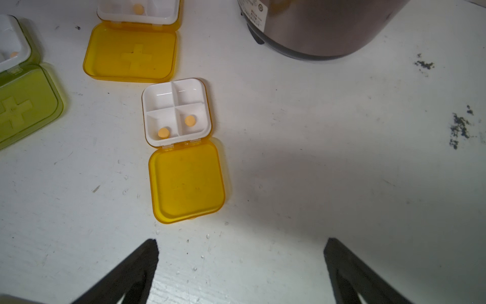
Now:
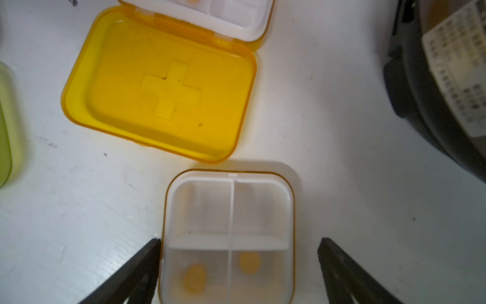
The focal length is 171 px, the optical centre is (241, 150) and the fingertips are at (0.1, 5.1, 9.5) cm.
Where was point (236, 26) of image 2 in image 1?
[163, 18]
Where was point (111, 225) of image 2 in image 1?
[118, 123]
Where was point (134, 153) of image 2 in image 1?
[123, 89]
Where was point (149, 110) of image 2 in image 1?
[127, 68]
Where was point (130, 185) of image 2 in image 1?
[124, 104]
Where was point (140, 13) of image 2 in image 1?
[113, 23]
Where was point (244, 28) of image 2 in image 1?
[167, 18]
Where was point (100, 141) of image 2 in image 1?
[105, 87]
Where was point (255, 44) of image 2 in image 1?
[174, 25]
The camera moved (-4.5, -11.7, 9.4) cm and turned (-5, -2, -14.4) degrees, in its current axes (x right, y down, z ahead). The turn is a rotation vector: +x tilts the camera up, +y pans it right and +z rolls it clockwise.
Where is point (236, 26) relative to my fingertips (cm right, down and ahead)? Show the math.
Same point in image 1: (163, 18)
Lens distortion: small, but non-square pixels can throw off triangulation
Depth ≈ 10.1 cm
Right of the camera ≈ -0.3 cm
Down from the camera ≈ -6.8 cm
Offset = (right, down, depth) - fingertips = (-0.3, -6.8, 10.1) - (0.1, 5.1, 9.5) = (-0.4, -11.9, 0.6) cm
Would closing now pinch that exact spot? no
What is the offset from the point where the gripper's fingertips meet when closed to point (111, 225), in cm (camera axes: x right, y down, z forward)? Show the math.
Same point in image 1: (118, 123)
Lens distortion: small
Corrected for the turn = (118, 123) rotated by (5, 2, 14.4) degrees = (136, 79)
Disparity in y = 79 - 225 = -146 px
Pixels from centre = 79 - 150 = -71 px
Depth = (focal length · move down - pixels from centre · move ahead) / disparity = (171 · (-11.7) - (-71) · 9.4) / (-146) = (-2000.7 - (-667.4)) / (-146) = -1333.3 / (-146) = 9.1 cm
Right of the camera ≈ -7.0 cm
Down from the camera ≈ 3.7 cm
Offset = (right, down, depth) - fingertips = (-7.0, 3.7, 9.1) - (0.1, 5.1, 9.5) = (-7.1, -1.4, -0.4) cm
Would closing now pinch that exact spot? no
